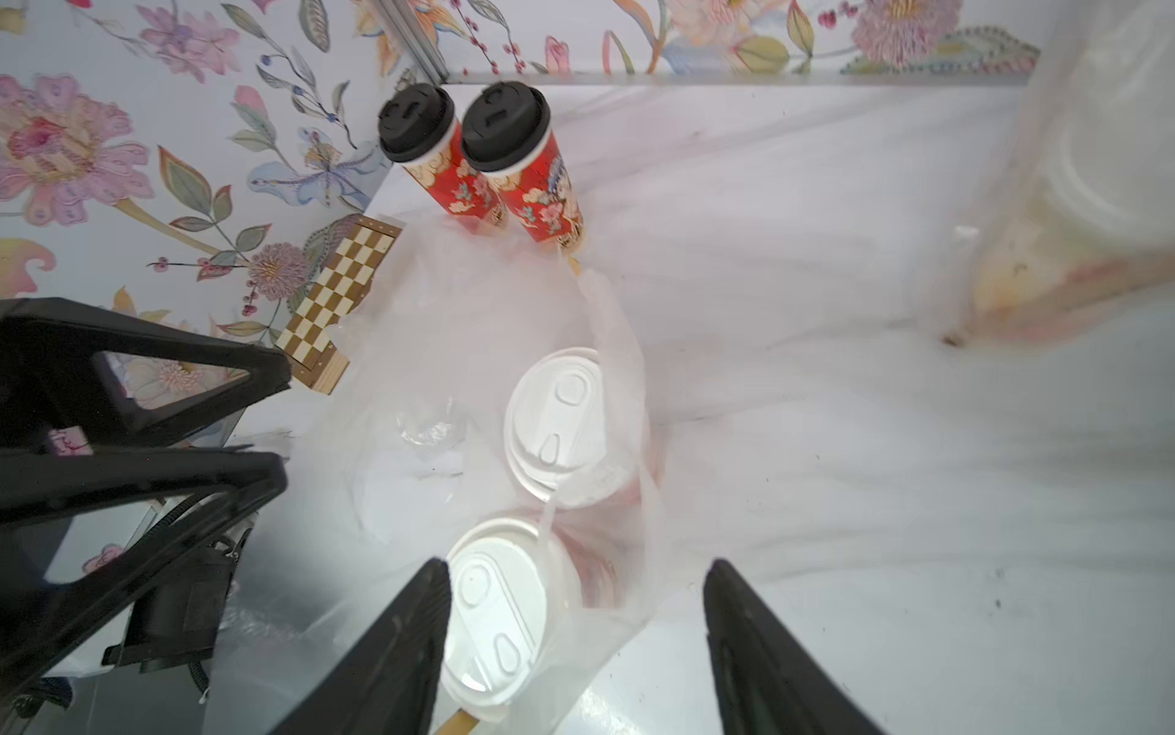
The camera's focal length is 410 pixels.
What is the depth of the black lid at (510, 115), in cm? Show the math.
Physical size ~ 8.2 cm
Opposite edges: (471, 164), (533, 88)
Apparent size = sqrt((533 - 471)**2 + (164 - 88)**2) = 98 px
Depth = focal length * physical size / apparent size = 410 * 8.2 / 98 = 34.3 cm
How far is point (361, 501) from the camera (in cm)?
48.4
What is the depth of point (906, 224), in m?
0.388
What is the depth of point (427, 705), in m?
0.084
